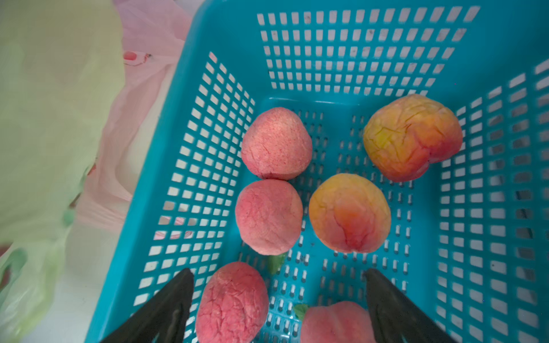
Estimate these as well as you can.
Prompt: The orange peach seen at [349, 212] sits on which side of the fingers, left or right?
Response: Right.

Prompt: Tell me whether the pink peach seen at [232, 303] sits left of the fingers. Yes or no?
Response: Yes.

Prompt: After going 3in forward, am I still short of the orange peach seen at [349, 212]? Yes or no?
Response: No.

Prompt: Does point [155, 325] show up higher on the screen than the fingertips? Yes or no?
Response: No.

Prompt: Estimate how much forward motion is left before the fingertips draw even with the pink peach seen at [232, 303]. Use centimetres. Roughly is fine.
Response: 3cm.

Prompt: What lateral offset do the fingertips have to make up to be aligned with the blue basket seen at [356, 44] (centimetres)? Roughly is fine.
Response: Right by 7cm.

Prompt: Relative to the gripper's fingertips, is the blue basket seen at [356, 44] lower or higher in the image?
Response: Higher.

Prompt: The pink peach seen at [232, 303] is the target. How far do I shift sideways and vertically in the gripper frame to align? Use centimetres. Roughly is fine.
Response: Left by 4cm; down by 7cm.

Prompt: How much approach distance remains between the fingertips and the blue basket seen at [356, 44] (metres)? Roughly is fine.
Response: 0.14m.

